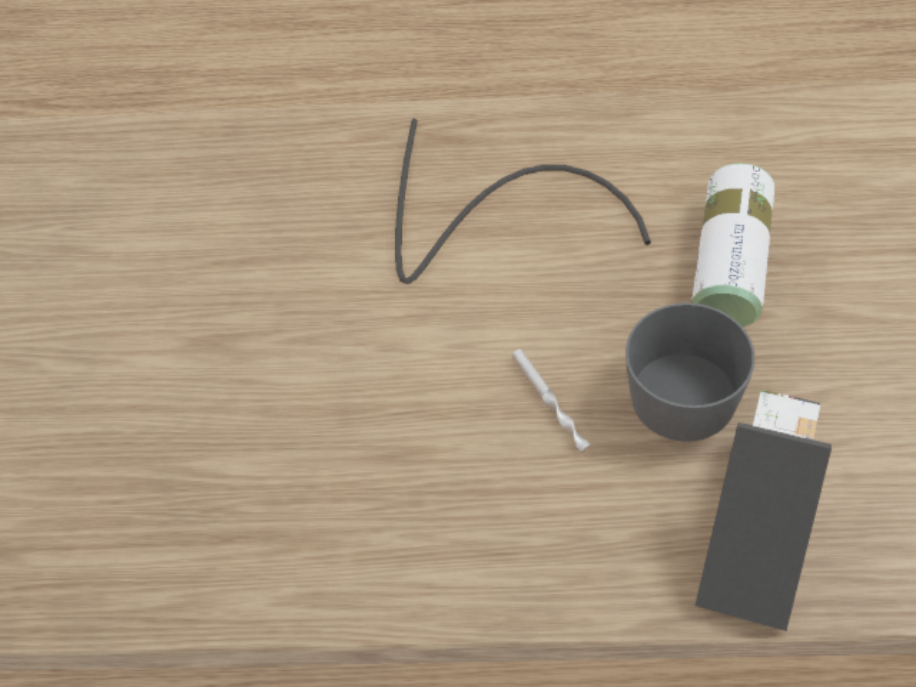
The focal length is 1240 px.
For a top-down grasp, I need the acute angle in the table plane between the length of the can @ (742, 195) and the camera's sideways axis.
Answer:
78°
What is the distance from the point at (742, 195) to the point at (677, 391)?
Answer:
168 mm
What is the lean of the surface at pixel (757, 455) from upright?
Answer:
47°
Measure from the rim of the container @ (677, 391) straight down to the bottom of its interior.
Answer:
54 mm
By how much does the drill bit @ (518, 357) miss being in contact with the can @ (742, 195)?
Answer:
127 mm
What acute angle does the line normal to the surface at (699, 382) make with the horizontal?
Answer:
90°
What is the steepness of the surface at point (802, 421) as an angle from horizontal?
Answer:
0°
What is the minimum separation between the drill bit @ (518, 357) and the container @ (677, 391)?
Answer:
43 mm
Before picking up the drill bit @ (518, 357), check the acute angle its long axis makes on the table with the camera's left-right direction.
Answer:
61°
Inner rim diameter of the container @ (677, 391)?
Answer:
88 mm
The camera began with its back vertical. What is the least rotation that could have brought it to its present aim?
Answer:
54°
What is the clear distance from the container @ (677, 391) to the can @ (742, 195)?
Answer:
20 mm
